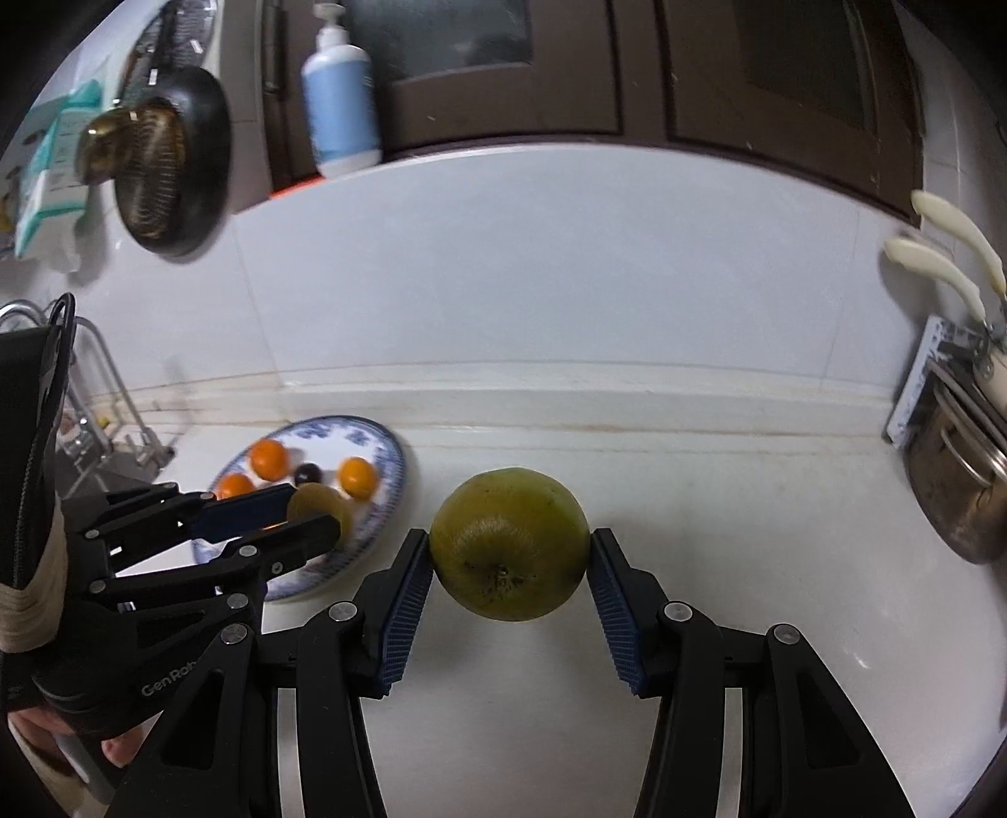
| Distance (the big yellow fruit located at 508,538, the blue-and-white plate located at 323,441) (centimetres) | 31.5 |
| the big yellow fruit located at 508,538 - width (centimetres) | 4.7 |
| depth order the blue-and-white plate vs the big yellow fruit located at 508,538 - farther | blue-and-white plate |
